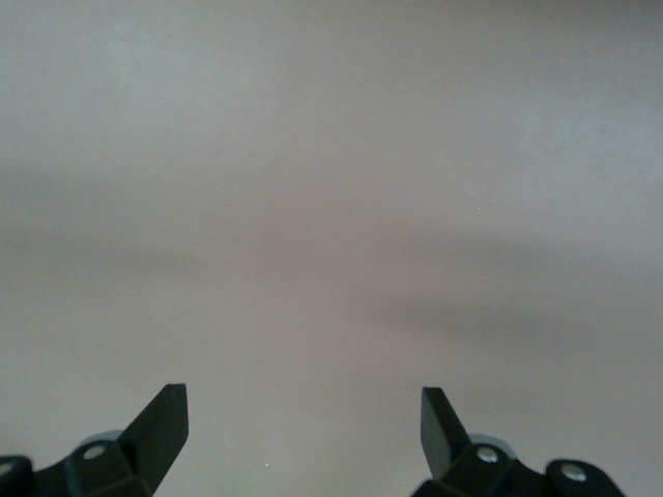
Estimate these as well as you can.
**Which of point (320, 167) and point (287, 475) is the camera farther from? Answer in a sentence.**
That's point (287, 475).

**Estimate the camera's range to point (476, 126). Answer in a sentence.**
It's roughly 47cm from the lens.

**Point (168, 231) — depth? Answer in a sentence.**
I'd say 51cm.

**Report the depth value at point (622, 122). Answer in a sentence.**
Point (622, 122) sits about 46cm away.

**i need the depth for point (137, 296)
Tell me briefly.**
Around 53cm.

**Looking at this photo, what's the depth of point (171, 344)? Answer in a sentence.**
The camera is 55cm from point (171, 344).

